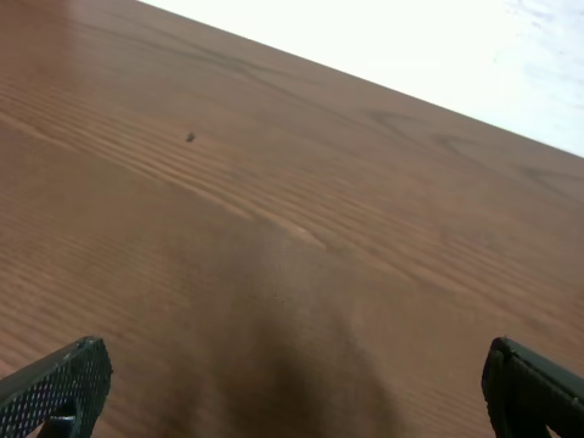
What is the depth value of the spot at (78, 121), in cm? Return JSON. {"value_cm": 35.7}
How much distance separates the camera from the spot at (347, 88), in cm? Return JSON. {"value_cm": 53.9}
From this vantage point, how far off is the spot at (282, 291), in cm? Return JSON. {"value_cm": 27.3}
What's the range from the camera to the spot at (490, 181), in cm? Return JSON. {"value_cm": 44.5}
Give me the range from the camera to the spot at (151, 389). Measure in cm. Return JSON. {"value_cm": 20.8}
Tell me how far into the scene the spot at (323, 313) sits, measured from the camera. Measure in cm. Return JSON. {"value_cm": 26.7}
